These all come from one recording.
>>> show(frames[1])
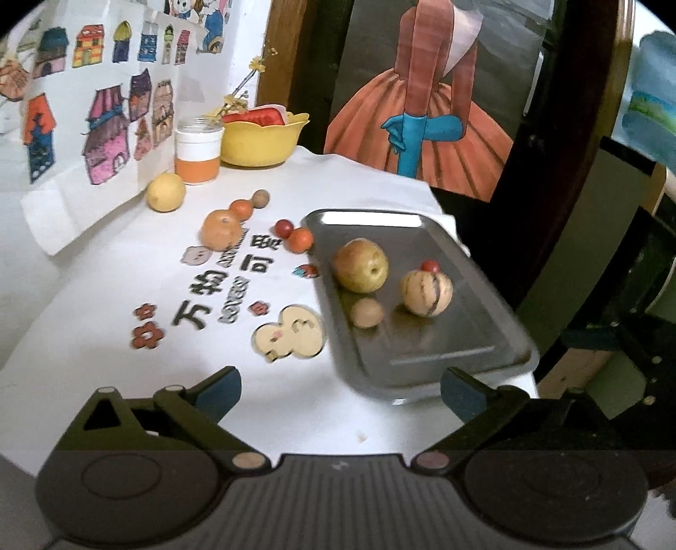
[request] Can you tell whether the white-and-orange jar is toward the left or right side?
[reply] Left
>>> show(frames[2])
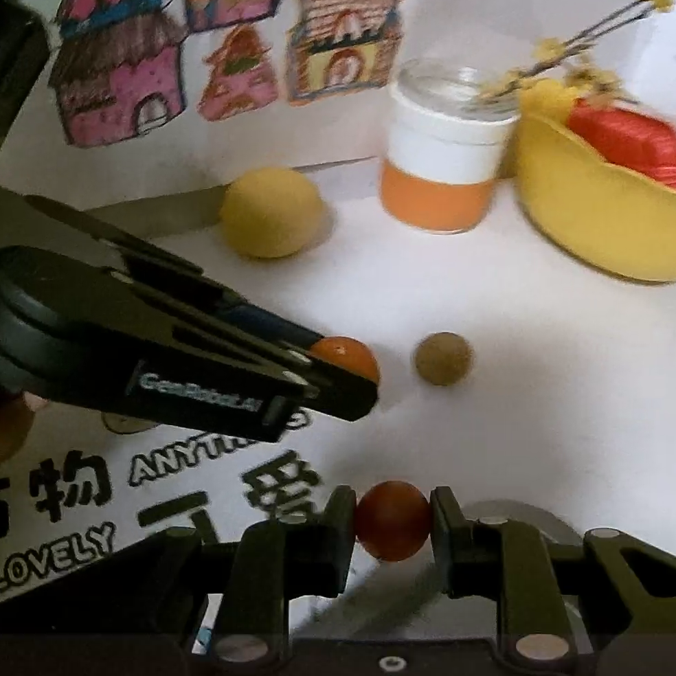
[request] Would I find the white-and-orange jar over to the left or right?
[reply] Right
